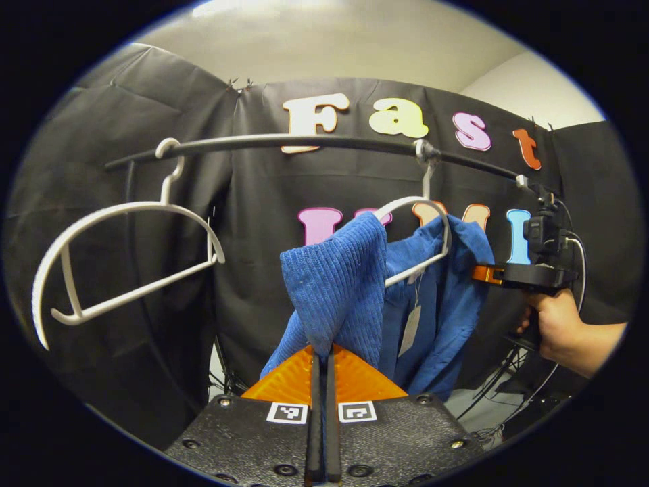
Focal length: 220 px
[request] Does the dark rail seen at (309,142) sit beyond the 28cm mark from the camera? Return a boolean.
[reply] false
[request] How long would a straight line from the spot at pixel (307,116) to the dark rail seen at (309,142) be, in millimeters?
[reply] About 729mm.
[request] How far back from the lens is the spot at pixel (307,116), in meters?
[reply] 0.763m or so.
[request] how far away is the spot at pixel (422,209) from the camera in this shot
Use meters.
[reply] About 0.703m from the camera.
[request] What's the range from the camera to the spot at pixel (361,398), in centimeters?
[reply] Depth: 7.2cm.
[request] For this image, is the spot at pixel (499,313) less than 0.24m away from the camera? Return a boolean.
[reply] false
